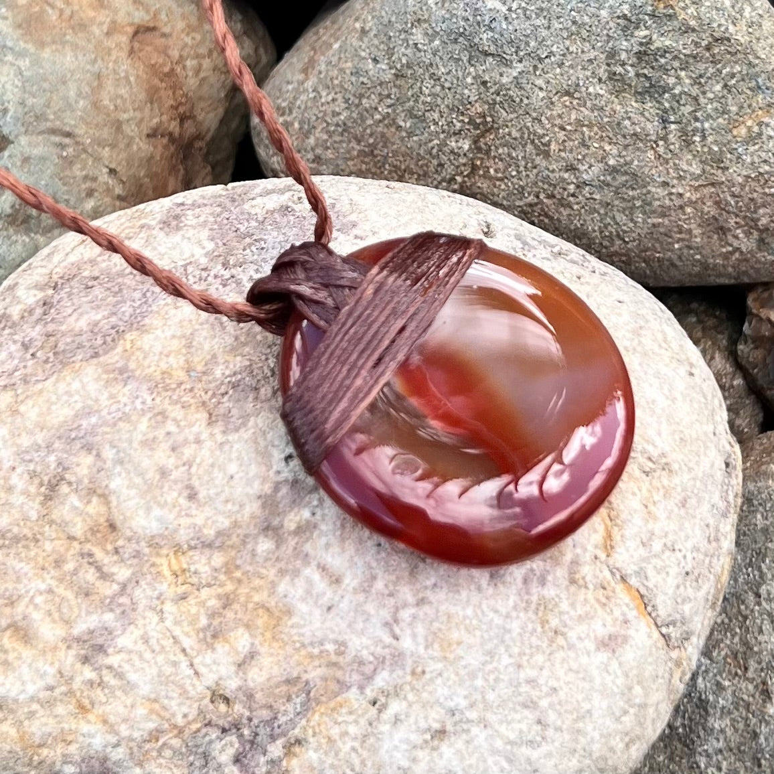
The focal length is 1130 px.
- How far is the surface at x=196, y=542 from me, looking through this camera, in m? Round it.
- 0.14 meters
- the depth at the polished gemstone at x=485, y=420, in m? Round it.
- 0.13 meters
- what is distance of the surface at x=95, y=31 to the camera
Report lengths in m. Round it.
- 0.18 meters
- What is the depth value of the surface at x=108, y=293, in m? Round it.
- 0.15 meters
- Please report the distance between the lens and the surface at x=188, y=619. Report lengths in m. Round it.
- 0.14 meters
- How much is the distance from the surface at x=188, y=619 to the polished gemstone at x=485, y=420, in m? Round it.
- 0.04 meters
